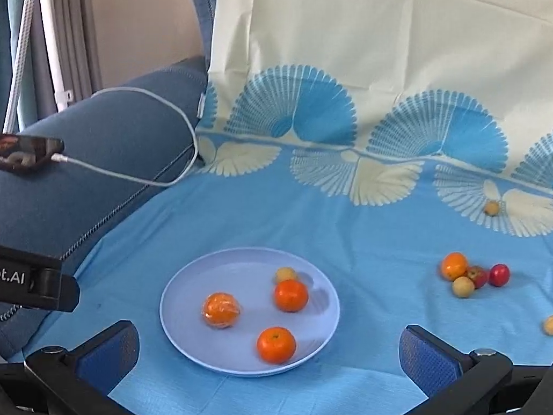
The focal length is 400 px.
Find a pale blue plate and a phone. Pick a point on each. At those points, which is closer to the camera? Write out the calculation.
Pale blue plate: at (242, 272), depth ≈ 49.4 cm
Phone: at (4, 151), depth ≈ 42.3 cm
Comparison: 42.3 < 49.4
Answer: phone
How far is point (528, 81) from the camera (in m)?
0.600
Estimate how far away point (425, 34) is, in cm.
63.4
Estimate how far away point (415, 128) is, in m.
0.697
